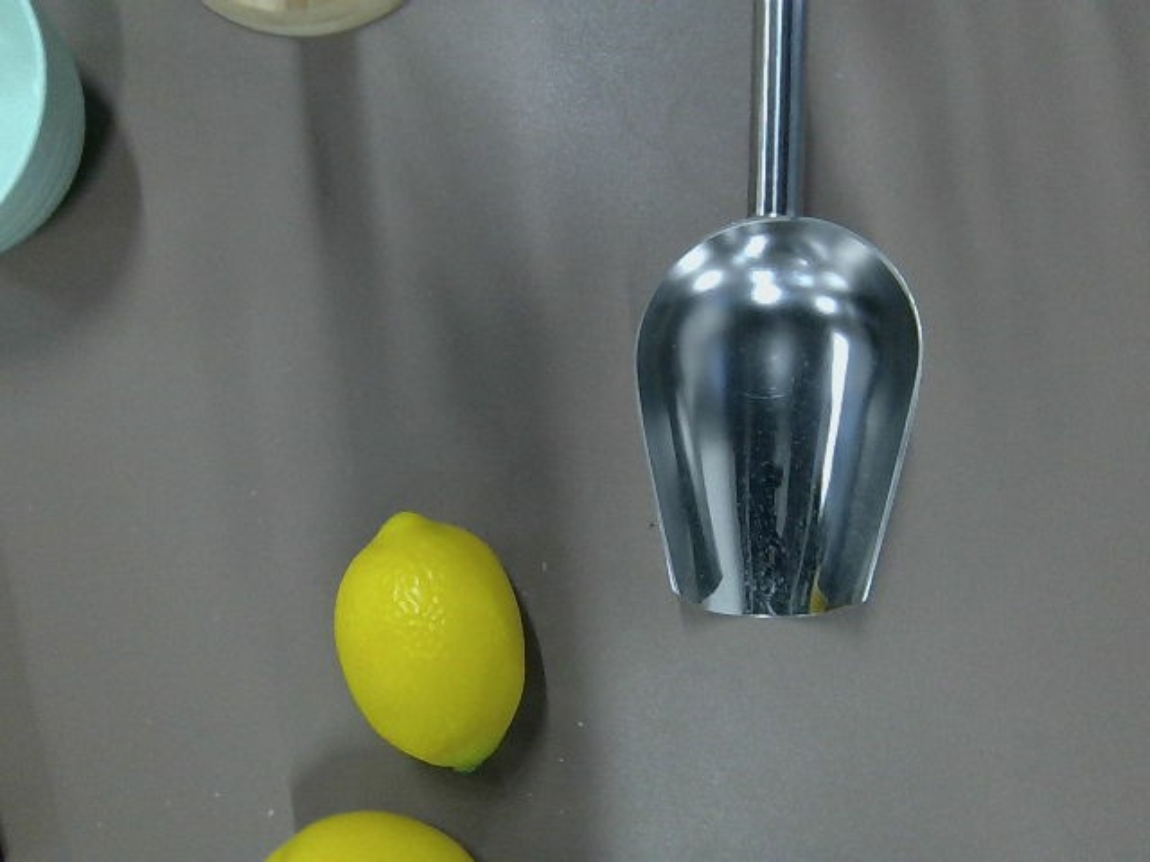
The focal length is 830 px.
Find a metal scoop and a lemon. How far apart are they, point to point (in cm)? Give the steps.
Metal scoop: pixel (780, 336), depth ~ 28.4 cm
Lemon: pixel (428, 627), depth ~ 27.6 cm
Gap in the image plane ~ 15.4 cm
Depth gap = 28.4 - 27.6 = 0.8 cm
Straight-line distance = sqrt(gap in the image plane**2 + depth gap**2) = sqrt(15.4**2 + 0.8**2) = 15.4 cm
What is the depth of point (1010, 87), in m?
0.318
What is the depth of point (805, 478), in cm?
29.4
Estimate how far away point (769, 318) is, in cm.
28.3
